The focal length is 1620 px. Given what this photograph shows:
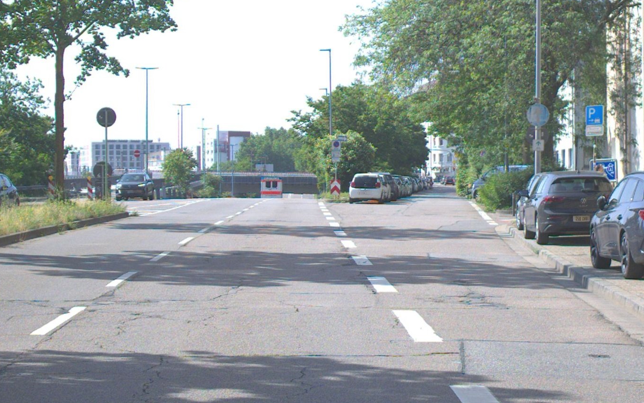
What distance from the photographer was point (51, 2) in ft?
133

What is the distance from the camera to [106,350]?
13.5 m

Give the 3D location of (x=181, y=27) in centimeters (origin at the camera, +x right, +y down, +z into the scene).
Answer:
(-403, -494, 4638)

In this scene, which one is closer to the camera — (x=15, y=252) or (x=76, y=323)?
(x=76, y=323)

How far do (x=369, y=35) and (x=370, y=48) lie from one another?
96 cm

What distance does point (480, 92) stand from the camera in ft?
238

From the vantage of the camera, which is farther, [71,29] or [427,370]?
[71,29]

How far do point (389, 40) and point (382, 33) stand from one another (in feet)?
10.2

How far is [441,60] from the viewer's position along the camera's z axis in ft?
199

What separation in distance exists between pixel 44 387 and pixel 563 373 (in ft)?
13.0

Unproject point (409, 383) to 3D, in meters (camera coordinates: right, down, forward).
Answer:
(0.64, 1.31, 11.71)

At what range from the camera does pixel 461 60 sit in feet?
200

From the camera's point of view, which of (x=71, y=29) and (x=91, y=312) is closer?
(x=91, y=312)

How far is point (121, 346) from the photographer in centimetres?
1370

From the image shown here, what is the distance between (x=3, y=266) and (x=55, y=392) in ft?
43.1

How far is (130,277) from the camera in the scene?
21839mm

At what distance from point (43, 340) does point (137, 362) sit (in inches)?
69.5

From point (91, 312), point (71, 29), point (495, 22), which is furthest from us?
point (495, 22)

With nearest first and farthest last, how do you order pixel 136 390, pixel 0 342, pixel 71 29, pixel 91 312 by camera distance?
pixel 136 390, pixel 0 342, pixel 91 312, pixel 71 29

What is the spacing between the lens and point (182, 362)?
12601mm

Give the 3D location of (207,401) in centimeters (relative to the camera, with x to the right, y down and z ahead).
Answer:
(-74, 129, 1055)

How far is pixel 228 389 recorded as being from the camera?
11.2 m

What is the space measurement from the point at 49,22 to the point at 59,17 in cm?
133
